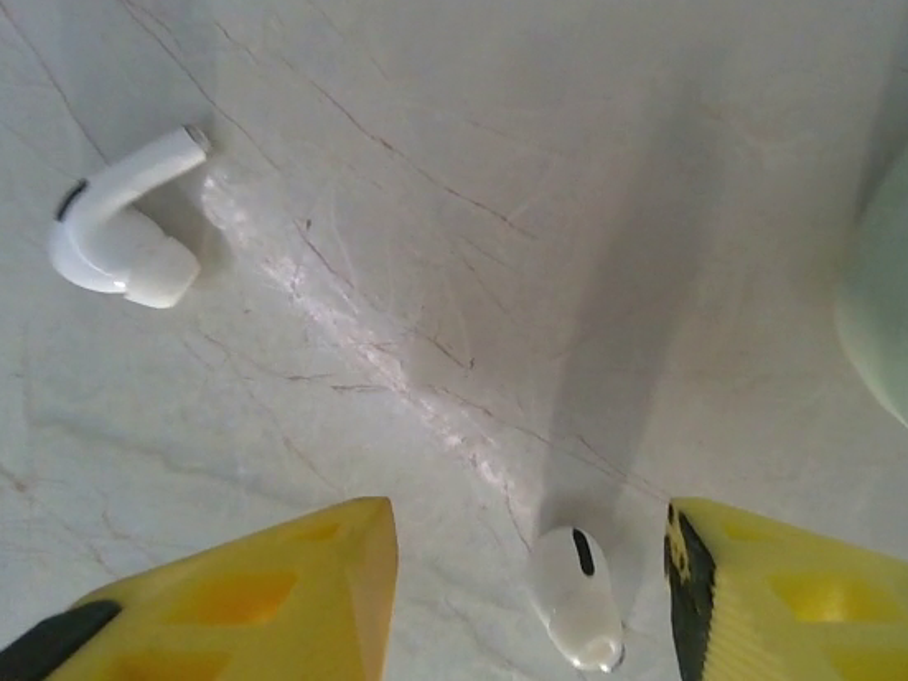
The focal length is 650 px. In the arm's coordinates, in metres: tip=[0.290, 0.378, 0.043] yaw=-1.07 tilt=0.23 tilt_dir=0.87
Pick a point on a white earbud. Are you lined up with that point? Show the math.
White earbud: pixel (577, 601)
Where the gripper would land: (541, 444)
Offset right in the picture ≈ 0.007 m
Offset up in the picture ≈ -0.027 m
Picture right, in the arm's axes = (cos(yaw), sin(yaw)) = (cos(-1.07), sin(-1.07)) = (0.480, -0.877)
Picture up, in the arm's axes = (-sin(yaw), cos(yaw)) = (0.877, 0.480)
Move = offset right × picture right + offset up × picture up = 0.007 × (0.480, -0.877) + (-0.027) × (0.877, 0.480) = (-0.020, -0.019) m
Target = tip + move = (0.290, 0.378) + (-0.020, -0.019) = (0.270, 0.359) m
Distance to move = √((-0.020)² + (-0.019)²) = 0.028 m
Lined up (within 0.02 m)? 0.028 ≥ 0.02, so no
